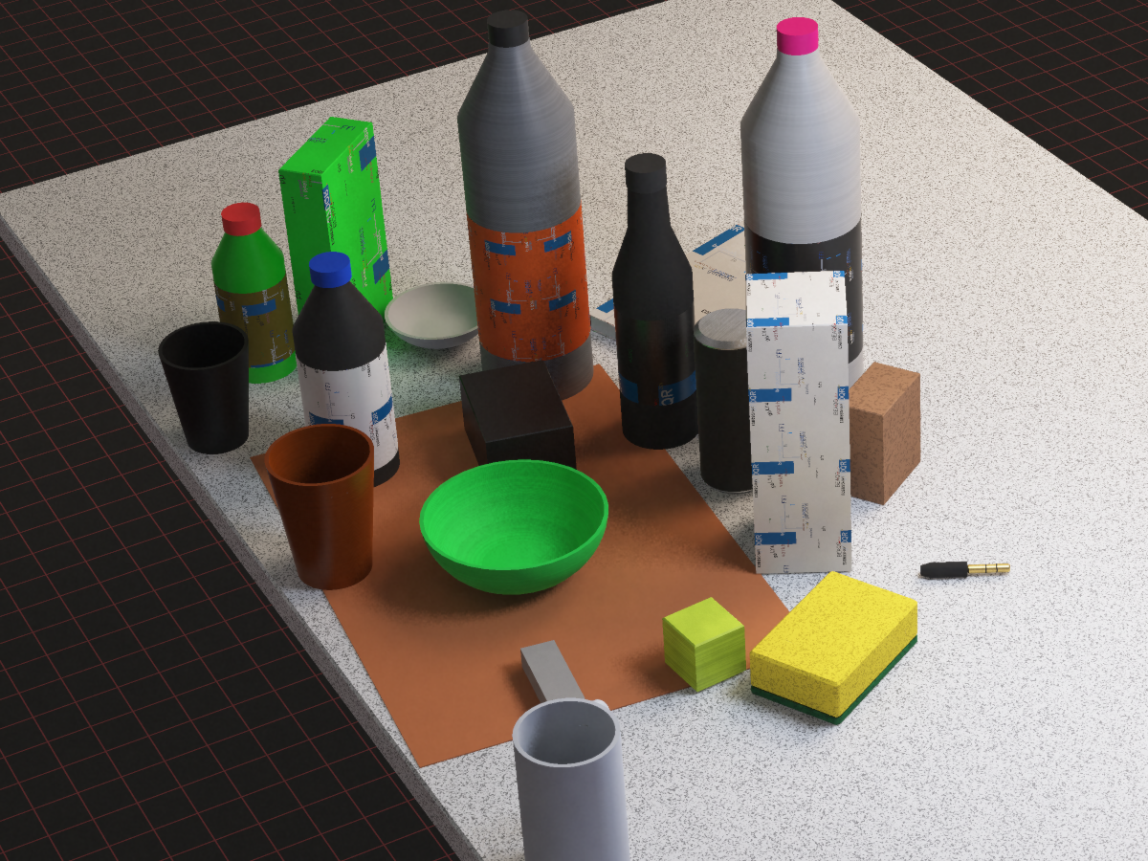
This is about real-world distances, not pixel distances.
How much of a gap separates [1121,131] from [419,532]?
2067 mm

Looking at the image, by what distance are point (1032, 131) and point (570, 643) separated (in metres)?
2.130

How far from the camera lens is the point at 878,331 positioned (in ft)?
7.871

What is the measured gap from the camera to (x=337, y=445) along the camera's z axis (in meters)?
2.161

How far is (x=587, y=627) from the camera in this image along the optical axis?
210.2 cm

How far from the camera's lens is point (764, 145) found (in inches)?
85.92

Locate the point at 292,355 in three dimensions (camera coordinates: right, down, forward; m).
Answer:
(-0.225, -0.060, 2.402)

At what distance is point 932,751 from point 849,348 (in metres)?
0.416

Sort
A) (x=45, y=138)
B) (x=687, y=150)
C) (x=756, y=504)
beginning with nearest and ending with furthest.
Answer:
(x=756, y=504) → (x=687, y=150) → (x=45, y=138)

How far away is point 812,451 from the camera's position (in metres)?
2.078

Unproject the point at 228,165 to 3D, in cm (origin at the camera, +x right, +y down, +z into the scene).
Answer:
(-31.1, -23.9, 270.4)

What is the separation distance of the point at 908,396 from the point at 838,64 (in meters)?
0.676

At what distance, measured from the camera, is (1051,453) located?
2241 millimetres

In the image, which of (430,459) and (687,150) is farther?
(687,150)

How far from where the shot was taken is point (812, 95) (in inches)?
85.44

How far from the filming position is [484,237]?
227.1 centimetres

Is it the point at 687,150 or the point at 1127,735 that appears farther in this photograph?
the point at 687,150
